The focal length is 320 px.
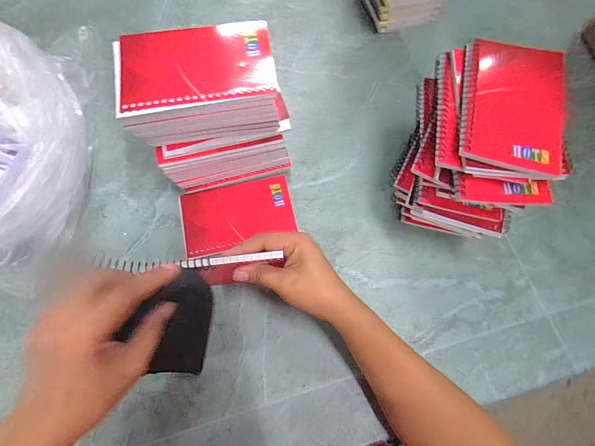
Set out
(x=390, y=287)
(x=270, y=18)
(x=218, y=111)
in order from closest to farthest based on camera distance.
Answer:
(x=218, y=111), (x=390, y=287), (x=270, y=18)

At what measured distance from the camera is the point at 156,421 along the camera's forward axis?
1.029 feet

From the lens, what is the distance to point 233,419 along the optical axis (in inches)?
12.42

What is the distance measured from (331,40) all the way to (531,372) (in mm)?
495

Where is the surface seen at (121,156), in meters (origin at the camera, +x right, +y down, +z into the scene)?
(-0.227, -0.085, 0.402)

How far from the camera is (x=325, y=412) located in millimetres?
320

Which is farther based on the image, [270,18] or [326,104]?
[270,18]

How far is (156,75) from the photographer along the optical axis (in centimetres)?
26.8

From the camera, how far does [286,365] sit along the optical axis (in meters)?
0.333

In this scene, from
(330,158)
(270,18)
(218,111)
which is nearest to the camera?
(218,111)

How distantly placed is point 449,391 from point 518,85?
284mm

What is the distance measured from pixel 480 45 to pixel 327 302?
0.280 m

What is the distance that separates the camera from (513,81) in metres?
0.293

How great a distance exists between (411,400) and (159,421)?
0.805 feet

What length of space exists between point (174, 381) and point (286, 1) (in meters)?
0.556

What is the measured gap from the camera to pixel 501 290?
1.185 feet

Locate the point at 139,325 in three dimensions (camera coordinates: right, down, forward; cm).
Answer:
(-11.9, 7.7, 23.5)

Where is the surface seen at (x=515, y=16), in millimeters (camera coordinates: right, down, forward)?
(359, -341, 533)

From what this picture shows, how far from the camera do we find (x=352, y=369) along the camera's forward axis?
1.091 feet

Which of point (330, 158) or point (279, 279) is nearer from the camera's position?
point (279, 279)

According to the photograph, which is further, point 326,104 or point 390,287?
point 326,104

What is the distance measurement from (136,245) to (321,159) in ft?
0.819

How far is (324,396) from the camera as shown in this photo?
324 mm
